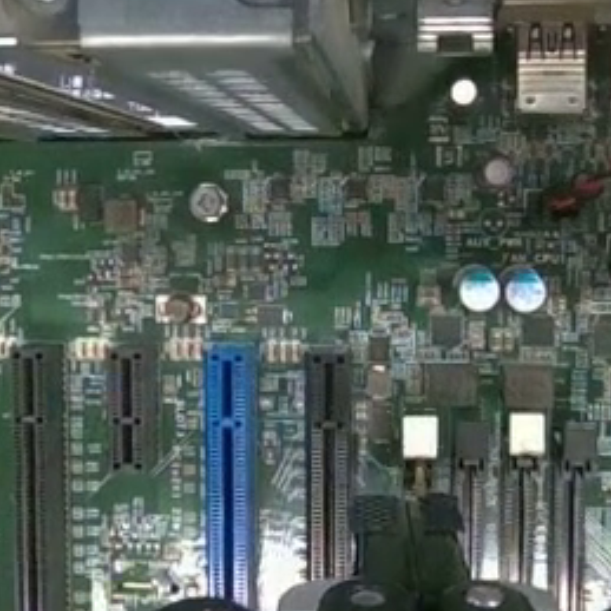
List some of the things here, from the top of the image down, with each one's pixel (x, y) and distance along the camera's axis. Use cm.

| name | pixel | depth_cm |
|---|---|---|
| black expansion slot | [130, 371] | 19.1 |
| blue expansion slot | [230, 388] | 18.6 |
| black expansion slot | [329, 411] | 18.9 |

